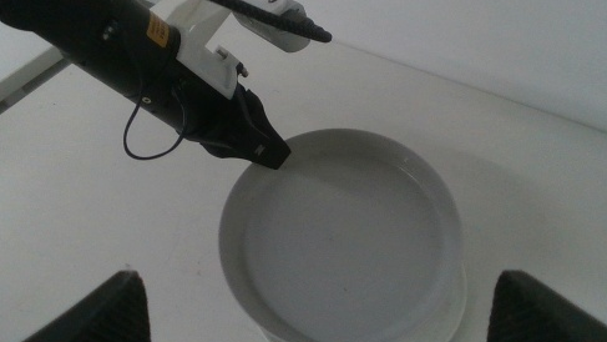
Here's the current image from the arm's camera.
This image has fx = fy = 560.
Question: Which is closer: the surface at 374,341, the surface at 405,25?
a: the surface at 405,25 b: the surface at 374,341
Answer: b: the surface at 374,341

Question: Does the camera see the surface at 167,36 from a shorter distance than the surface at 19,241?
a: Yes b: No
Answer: a: Yes

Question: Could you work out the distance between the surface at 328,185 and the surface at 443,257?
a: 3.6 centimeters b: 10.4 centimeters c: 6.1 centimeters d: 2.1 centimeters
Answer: b: 10.4 centimeters

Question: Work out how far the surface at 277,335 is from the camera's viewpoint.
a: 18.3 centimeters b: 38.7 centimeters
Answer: b: 38.7 centimeters

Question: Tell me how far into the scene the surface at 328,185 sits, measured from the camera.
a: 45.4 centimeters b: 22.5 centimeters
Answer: a: 45.4 centimeters

